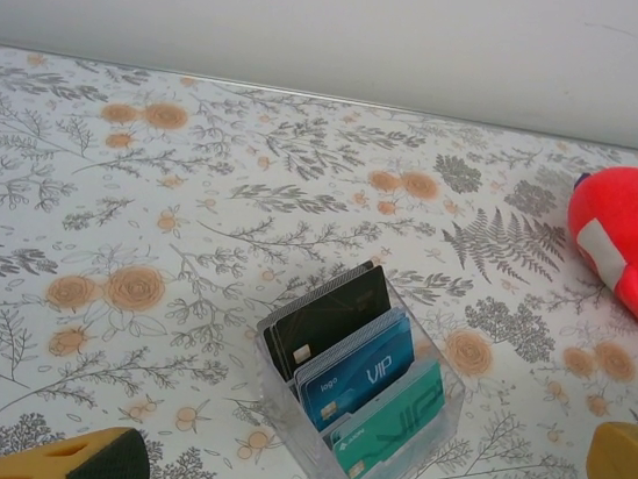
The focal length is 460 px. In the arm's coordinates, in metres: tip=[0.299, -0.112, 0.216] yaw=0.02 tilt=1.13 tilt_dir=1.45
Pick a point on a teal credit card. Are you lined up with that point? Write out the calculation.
Teal credit card: at (406, 406)
Where the gripper would land if it went straight down: below the image
Error right in the image ≈ 0.074 m
Error up in the image ≈ 0.085 m
Image right, in the arm's axes = (cos(yaw), sin(yaw)) = (cos(0.02), sin(0.02)) = (1.000, 0.020)
Image up, in the arm's axes = (-sin(yaw), cos(yaw)) = (-0.020, 1.000)
Move = error right × image right + error up × image up = 0.074 × (1.000, 0.020) + 0.085 × (-0.020, 1.000) = (0.072, 0.086) m
New position = tip + move = (0.299, -0.112) + (0.072, 0.086) = (0.371, -0.026) m
Length of the move = √(0.072² + 0.086²) = 0.112 m
Lined up (within 0.02 m)? 0.112 ≥ 0.02, so no
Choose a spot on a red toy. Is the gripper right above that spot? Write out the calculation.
Red toy: at (629, 219)
Where the gripper would land if it went straight down: below the image
Error right in the image ≈ 0.286 m
Error up in the image ≈ 0.264 m
Image right, in the arm's axes = (cos(yaw), sin(yaw)) = (cos(0.02), sin(0.02)) = (1.000, 0.020)
Image up, in the arm's axes = (-sin(yaw), cos(yaw)) = (-0.020, 1.000)
Move = error right × image right + error up × image up = 0.286 × (1.000, 0.020) + 0.264 × (-0.020, 1.000) = (0.281, 0.270) m
New position = tip + move = (0.299, -0.112) + (0.281, 0.270) = (0.580, 0.158) m
Length of the move = √(0.281² + 0.270²) = 0.390 m
Lined up (within 0.02 m)? 0.390 ≥ 0.02, so no
